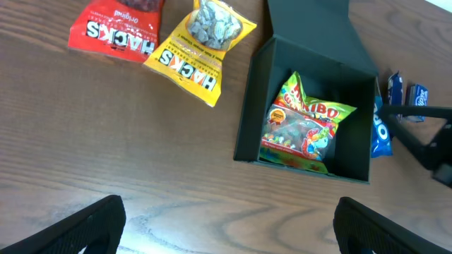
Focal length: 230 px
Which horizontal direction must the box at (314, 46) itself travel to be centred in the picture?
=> Left.
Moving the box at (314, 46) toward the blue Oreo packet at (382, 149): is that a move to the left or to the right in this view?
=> Right.
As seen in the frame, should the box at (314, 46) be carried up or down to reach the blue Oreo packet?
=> Down.
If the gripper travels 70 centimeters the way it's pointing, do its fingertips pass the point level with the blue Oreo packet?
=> Yes.
